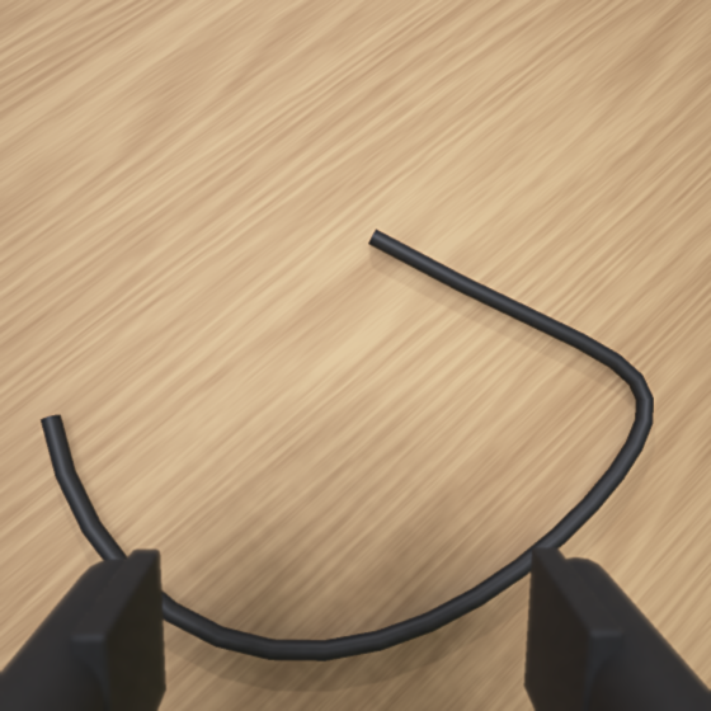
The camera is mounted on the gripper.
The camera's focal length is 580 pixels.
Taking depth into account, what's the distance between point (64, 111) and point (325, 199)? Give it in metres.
0.108
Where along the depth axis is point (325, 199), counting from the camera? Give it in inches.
9.2
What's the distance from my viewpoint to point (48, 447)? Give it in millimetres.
201
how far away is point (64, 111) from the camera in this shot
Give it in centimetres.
22.8
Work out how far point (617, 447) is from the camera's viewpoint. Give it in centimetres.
22.9
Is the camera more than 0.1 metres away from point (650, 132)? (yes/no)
yes
